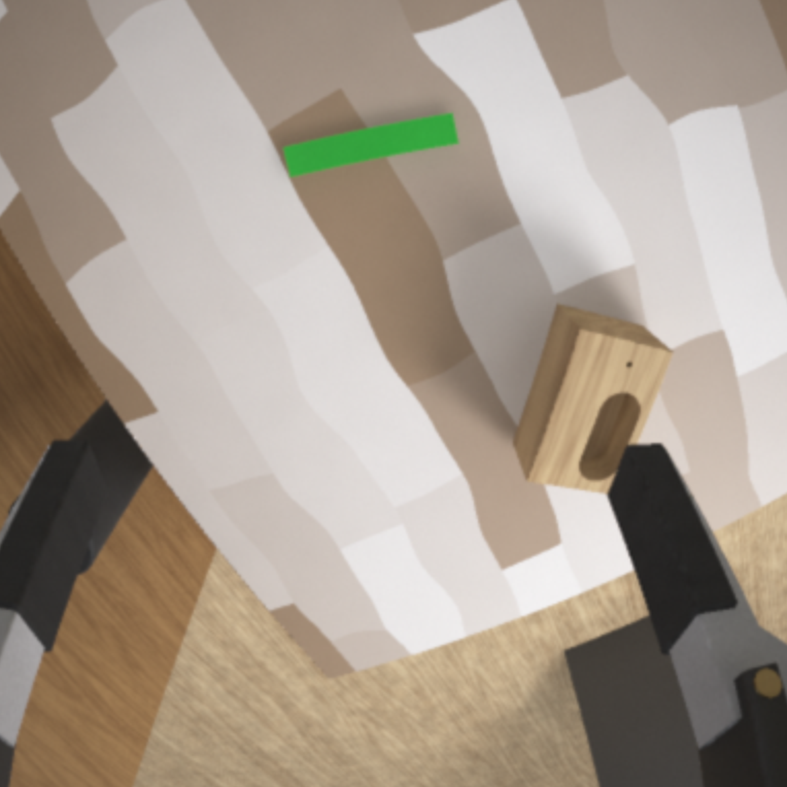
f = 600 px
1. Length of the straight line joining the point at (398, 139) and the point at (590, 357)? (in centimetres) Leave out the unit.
17.5
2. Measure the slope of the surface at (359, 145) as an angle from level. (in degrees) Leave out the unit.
0
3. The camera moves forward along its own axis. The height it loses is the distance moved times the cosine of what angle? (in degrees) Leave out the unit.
25
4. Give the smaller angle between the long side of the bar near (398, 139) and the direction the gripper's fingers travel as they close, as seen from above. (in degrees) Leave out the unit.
12
